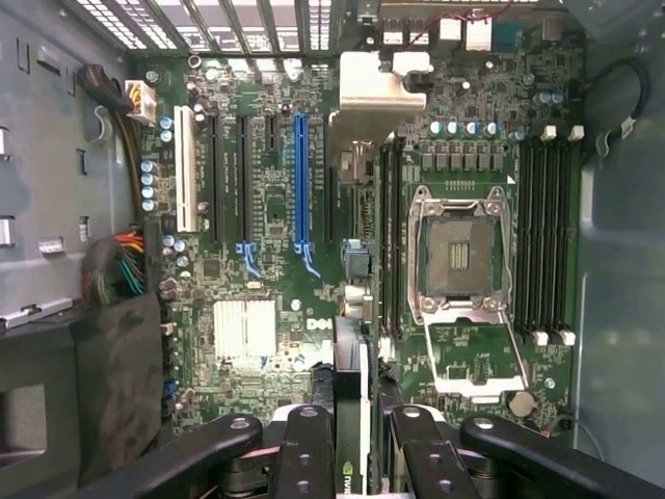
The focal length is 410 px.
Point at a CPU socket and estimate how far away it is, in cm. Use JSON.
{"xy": [457, 251], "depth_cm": 30.1}
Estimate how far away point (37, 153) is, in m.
0.198
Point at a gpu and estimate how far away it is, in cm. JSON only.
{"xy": [353, 399], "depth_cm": 13.1}
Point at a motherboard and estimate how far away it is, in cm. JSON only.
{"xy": [250, 208], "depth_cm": 29.6}
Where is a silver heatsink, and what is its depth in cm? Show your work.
Position in the image: (244, 327)
Edge pixels: (214, 330), (276, 328)
Size in pixels = √((276 - 214)² + (330 - 328)²) = 62 px
Real size ≈ 4.4 cm
Distance from the camera = focal length × real size / size in pixels = 410 × 4.4 / 62 = 29.1 cm
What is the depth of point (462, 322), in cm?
30.8
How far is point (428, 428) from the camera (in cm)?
9.7
